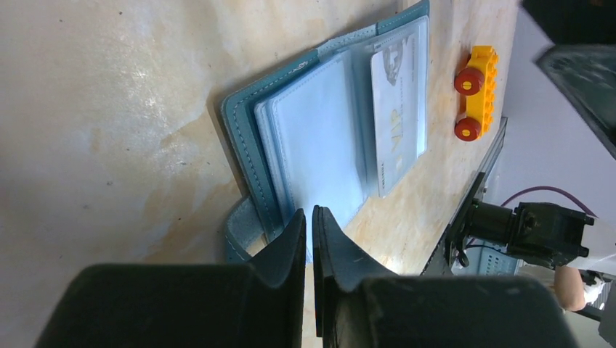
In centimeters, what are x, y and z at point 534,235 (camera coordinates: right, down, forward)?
(31.3, 8.7, 44.0)

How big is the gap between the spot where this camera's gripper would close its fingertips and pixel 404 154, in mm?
89

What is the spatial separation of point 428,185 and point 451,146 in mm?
74

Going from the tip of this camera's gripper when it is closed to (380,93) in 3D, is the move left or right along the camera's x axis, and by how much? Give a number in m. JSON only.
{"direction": "right", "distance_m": 0.035}

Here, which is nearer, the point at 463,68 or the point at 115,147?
the point at 115,147

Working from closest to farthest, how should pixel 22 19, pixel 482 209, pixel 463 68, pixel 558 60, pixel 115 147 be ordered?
pixel 22 19
pixel 115 147
pixel 558 60
pixel 463 68
pixel 482 209

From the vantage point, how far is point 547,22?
0.237 metres

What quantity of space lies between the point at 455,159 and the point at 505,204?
1.724 feet

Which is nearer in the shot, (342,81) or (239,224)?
(239,224)

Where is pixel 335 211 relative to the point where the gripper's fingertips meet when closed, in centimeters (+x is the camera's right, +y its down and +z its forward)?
(1.2, 0.1, 2.5)

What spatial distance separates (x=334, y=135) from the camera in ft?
0.513

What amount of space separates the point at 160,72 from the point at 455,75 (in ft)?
1.048

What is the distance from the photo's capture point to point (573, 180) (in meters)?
0.693

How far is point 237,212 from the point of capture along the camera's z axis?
0.127m

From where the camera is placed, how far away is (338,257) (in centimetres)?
8.8

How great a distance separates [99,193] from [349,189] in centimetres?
12.5

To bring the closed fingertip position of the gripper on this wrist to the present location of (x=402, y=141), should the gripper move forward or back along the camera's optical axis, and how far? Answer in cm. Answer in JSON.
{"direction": "forward", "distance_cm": 5.0}

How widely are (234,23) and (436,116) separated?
0.249 meters

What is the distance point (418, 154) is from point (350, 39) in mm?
105

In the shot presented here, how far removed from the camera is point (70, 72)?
7.6 centimetres

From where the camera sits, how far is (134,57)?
8.7cm

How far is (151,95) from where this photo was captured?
9.3 cm

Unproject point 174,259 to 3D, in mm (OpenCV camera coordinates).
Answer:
(-49, 31, 111)

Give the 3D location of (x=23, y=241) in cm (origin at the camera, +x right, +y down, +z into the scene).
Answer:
(-7.1, 1.7, 7.6)

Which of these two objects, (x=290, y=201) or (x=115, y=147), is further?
(x=290, y=201)

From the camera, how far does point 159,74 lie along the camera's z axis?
0.093 meters

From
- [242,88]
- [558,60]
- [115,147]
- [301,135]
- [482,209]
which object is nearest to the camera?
[115,147]
